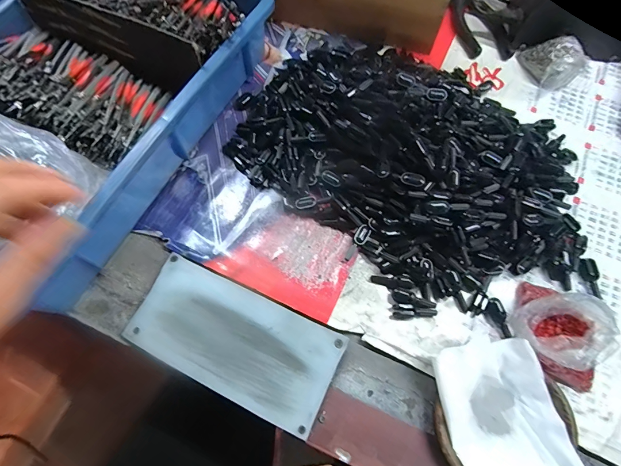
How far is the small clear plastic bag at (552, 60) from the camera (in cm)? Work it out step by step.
Edges: (530, 75), (581, 45)
Real span ~ 7.6 cm
Span in the image = sqrt((581 - 530)**2 + (75 - 45)**2) = 59 px
Focal length ~ 340 px
Distance = focal length * real span / span in the image = 340 * 7.6 / 59 = 43.8 cm
